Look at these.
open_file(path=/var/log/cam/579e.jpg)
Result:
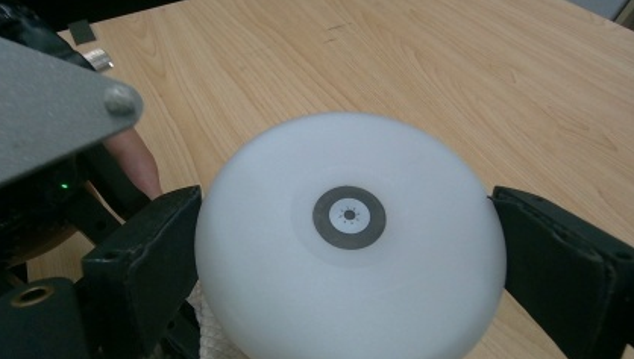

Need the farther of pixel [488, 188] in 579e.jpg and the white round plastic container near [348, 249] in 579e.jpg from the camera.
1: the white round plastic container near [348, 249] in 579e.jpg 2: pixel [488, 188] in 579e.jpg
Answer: 2: pixel [488, 188] in 579e.jpg
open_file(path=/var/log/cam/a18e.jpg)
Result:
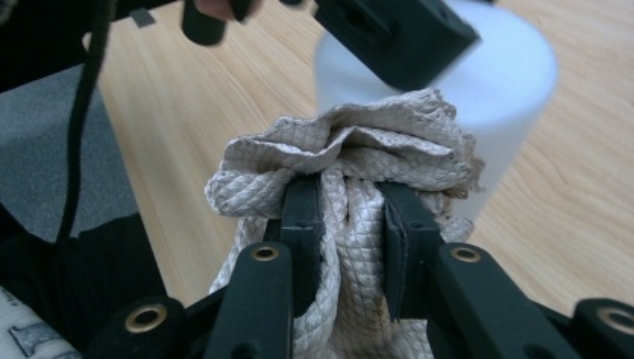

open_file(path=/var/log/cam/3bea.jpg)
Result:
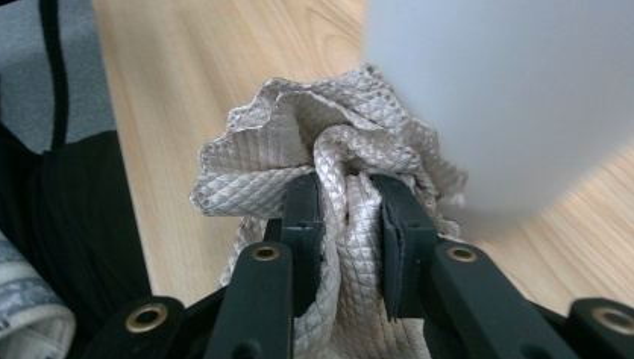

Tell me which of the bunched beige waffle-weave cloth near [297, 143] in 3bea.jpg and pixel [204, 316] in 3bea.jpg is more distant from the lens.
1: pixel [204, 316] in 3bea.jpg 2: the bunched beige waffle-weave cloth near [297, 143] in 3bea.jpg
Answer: 2: the bunched beige waffle-weave cloth near [297, 143] in 3bea.jpg
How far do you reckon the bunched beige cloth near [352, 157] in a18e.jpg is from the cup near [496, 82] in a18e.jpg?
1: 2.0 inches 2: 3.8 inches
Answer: 1: 2.0 inches
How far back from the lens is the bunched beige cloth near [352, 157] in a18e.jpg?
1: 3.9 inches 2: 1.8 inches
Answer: 1: 3.9 inches
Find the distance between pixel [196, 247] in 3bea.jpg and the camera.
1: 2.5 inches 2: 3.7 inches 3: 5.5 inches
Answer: 3: 5.5 inches
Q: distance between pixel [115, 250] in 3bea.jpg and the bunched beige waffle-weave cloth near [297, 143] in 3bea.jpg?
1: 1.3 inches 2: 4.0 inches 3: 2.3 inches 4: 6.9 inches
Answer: 4: 6.9 inches
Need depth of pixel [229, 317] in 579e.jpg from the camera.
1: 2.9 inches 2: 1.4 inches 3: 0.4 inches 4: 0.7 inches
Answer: 1: 2.9 inches
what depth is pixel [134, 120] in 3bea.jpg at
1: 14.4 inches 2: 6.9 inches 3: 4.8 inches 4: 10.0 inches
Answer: 2: 6.9 inches
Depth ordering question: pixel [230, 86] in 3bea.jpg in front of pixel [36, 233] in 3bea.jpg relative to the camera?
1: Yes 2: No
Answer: 1: Yes
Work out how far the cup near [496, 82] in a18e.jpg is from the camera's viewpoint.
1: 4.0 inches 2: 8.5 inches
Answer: 1: 4.0 inches
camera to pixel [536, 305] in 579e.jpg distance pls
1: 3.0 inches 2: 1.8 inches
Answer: 1: 3.0 inches
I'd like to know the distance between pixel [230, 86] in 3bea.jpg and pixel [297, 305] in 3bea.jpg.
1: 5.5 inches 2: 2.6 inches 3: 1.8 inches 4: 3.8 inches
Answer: 1: 5.5 inches
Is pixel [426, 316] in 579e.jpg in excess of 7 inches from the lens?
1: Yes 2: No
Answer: 2: No
